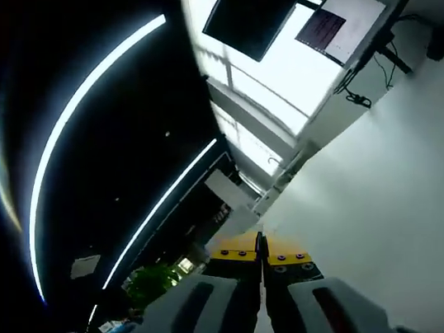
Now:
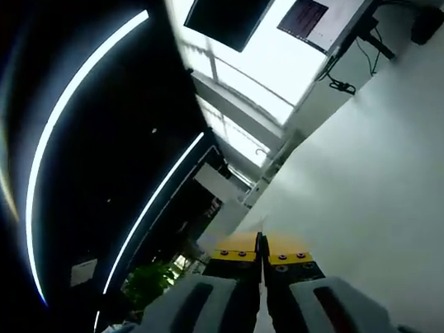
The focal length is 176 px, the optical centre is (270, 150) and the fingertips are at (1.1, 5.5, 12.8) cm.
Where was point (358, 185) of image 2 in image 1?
[373, 198]
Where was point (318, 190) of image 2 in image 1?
[330, 202]
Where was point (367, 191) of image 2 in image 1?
[381, 205]
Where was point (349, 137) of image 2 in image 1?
[365, 151]
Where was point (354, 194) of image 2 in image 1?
[368, 208]
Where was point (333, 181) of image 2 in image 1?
[346, 193]
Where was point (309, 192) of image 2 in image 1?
[321, 203]
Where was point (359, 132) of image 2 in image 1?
[373, 144]
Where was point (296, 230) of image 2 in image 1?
[309, 241]
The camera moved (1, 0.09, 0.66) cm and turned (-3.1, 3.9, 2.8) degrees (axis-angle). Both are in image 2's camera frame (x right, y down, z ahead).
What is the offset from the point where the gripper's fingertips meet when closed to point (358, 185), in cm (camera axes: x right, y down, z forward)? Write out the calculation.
Same point in image 1: (373, 198)
Lens distortion: too large to triangulate
Estimated depth ≈ 18.4 cm
Right of the camera ≈ 10.3 cm
Down from the camera ≈ 4.0 cm
From the fingertips = (right, down, depth) − fingertips = (10.3, 4.0, 18.4) − (1.1, 5.5, 12.8) = (9.2, -1.5, 5.6) cm
Between the fingers? no
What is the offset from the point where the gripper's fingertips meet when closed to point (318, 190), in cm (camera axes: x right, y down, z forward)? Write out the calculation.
Same point in image 1: (330, 202)
Lens distortion: small
Corrected for the turn = (330, 202) rotated by (3.1, -3.9, -2.8) degrees = (318, 188)
Parallax in y = 188 − 190 = -2 px, too small to triangulate
Estimated depth ≈ 28.5 cm
Right of the camera ≈ 8.1 cm
Down from the camera ≈ 6.8 cm
From the fingertips = (right, down, depth) − fingertips = (8.1, 6.8, 28.5) − (1.1, 5.5, 12.8) = (7.0, 1.3, 15.7) cm
Between the fingers? no
